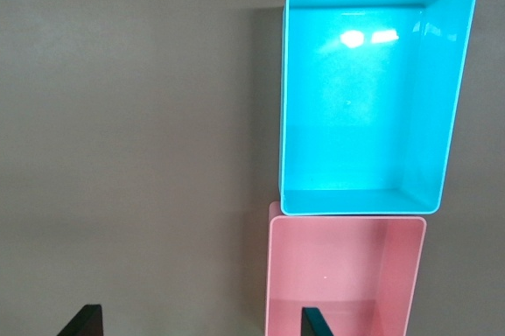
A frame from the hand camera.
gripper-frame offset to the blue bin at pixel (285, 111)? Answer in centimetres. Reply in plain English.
9.5 centimeters to the right, 13.4 centimeters up and 32.6 centimeters forward from the fingertips.
